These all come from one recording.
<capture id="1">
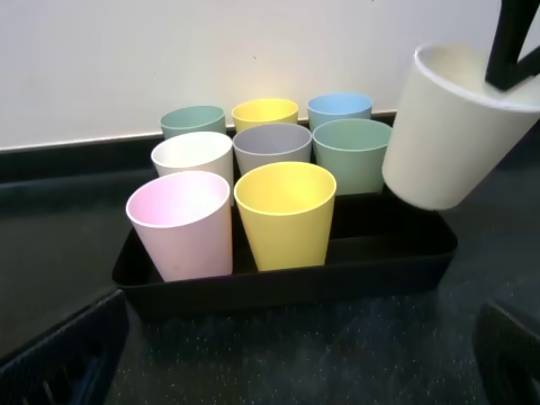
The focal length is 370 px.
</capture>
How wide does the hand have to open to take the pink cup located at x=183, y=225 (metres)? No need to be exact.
0.07
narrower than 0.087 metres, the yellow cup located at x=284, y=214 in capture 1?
yes
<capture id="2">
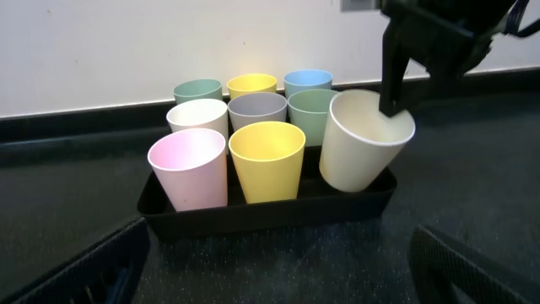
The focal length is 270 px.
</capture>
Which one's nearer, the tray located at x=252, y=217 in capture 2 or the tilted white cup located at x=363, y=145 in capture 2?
tilted white cup
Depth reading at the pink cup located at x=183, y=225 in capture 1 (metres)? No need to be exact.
0.23
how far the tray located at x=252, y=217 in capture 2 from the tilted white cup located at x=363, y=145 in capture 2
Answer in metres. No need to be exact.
0.12
